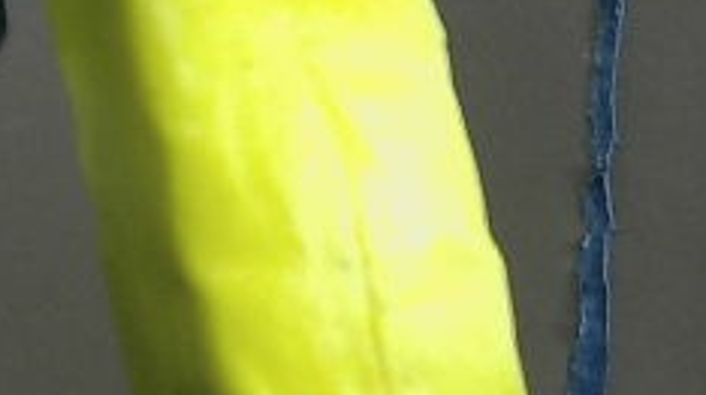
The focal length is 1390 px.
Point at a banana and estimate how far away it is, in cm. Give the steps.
Position in the image: (303, 260)
Edge pixels: (93, 201), (463, 126)
Size in pixels = sqrt((463 - 93)^2 + (201 - 126)^2) = 378 px
True size: about 4.0 cm
Depth = focal length * true size / size in pixels = 1390 * 4.0 / 378 = 14.7 cm
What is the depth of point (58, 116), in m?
0.441
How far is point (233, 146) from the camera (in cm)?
14.0
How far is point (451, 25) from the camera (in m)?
0.388
